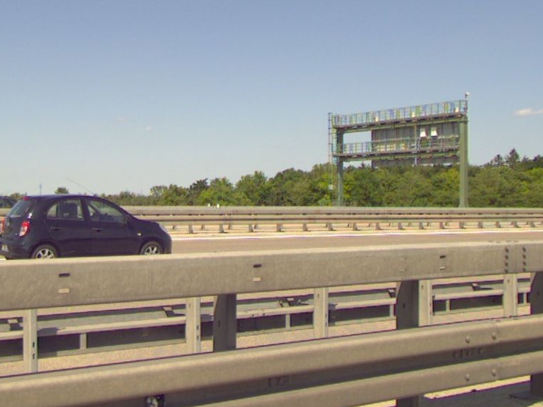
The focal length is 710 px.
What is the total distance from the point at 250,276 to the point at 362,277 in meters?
0.66

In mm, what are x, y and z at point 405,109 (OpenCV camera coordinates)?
(12575, -8752, 71873)

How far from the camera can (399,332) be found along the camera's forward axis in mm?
9110

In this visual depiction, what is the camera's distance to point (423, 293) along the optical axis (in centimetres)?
705

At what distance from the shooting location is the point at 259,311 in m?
6.18

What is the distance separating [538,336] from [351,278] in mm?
1431

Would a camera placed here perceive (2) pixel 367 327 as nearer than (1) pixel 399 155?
Yes

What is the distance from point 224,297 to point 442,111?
66.5 m

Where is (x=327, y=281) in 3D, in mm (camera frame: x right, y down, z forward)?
(268, 376, 3719)

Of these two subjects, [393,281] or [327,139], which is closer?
[393,281]

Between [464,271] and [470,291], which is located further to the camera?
[470,291]

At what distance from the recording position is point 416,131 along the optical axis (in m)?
70.7

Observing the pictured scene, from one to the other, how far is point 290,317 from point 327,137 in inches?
2805

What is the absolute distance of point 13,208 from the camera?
14110 millimetres

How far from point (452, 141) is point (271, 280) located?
65.9 metres

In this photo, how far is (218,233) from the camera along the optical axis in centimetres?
2368

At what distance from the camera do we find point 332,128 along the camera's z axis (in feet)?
256

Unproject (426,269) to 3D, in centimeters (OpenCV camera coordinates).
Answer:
(85, 35, 425)

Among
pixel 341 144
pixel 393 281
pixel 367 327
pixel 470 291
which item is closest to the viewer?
pixel 393 281

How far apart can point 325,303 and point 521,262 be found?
6.55 feet

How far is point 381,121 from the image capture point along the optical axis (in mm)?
72945

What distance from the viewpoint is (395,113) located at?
7105 cm

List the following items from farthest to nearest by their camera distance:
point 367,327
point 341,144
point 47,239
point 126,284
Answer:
point 341,144
point 47,239
point 367,327
point 126,284
